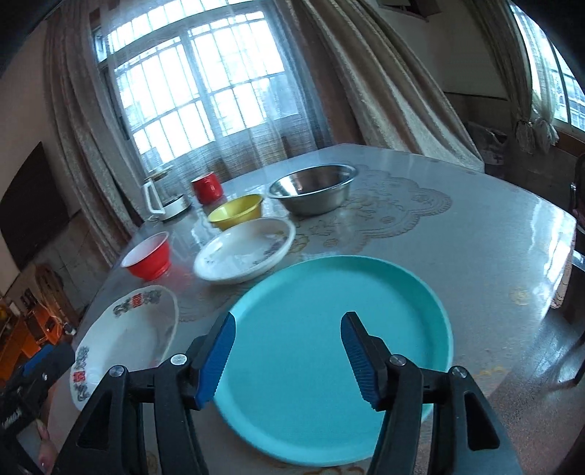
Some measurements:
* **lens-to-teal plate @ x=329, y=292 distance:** 22.2 cm
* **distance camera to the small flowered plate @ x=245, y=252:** 33.8 cm
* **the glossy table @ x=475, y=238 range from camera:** 21.3 cm
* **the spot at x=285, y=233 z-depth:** 32.6 cm
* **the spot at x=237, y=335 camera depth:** 20.6 cm
